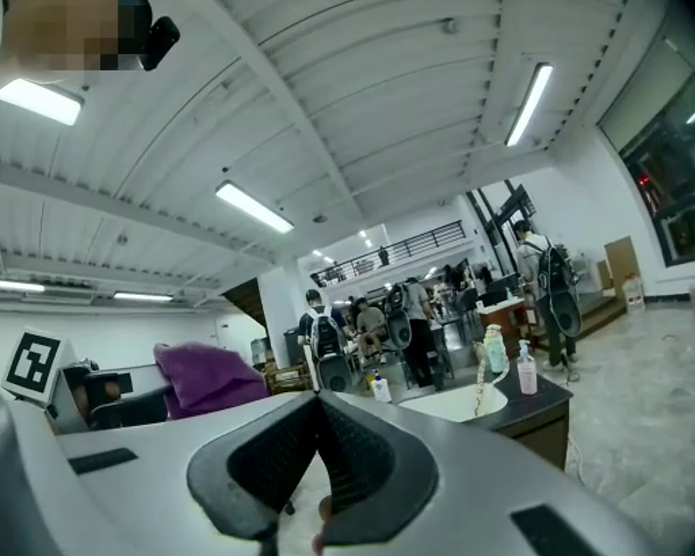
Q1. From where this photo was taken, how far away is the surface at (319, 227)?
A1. ~11.4 feet

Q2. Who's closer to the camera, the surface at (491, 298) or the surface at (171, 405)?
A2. the surface at (171, 405)

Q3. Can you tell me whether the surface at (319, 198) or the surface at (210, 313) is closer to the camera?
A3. the surface at (319, 198)

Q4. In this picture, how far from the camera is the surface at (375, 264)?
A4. ~15.3 feet

